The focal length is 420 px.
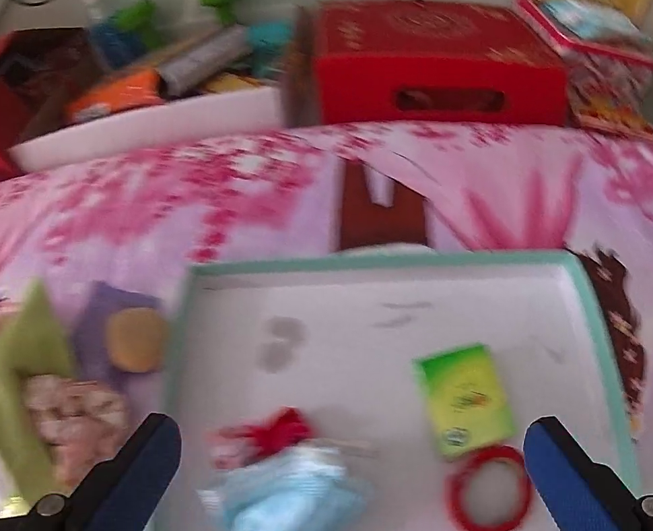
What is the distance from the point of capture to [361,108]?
481 millimetres

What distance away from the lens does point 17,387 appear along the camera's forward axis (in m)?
0.22

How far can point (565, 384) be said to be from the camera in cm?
24.1

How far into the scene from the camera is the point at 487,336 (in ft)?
0.89

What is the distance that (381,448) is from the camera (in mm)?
234

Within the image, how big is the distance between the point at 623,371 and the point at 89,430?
37.5cm

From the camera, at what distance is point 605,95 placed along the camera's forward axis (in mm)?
497

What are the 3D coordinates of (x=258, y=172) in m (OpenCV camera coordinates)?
(-0.067, -0.091, 0.394)

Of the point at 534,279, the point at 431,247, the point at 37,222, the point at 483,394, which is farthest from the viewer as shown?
the point at 37,222

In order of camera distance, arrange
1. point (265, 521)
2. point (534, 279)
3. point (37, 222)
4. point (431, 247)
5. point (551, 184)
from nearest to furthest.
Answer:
point (265, 521) → point (534, 279) → point (431, 247) → point (551, 184) → point (37, 222)

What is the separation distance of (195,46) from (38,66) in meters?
0.32

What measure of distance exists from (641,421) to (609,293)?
0.11 meters

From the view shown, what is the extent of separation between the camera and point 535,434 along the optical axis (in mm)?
90

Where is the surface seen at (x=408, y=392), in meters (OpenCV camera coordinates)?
(0.053, 0.081, 0.254)

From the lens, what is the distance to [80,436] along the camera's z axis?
221mm

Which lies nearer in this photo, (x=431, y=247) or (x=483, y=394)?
(x=483, y=394)

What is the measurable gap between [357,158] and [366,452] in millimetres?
269

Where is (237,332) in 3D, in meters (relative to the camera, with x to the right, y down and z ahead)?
(-0.064, 0.048, 0.291)

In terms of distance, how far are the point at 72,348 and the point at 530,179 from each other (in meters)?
0.42

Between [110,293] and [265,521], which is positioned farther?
[110,293]

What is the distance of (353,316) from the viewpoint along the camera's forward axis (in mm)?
290

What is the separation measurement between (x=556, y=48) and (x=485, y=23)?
0.11 metres

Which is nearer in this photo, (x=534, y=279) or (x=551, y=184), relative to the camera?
(x=534, y=279)
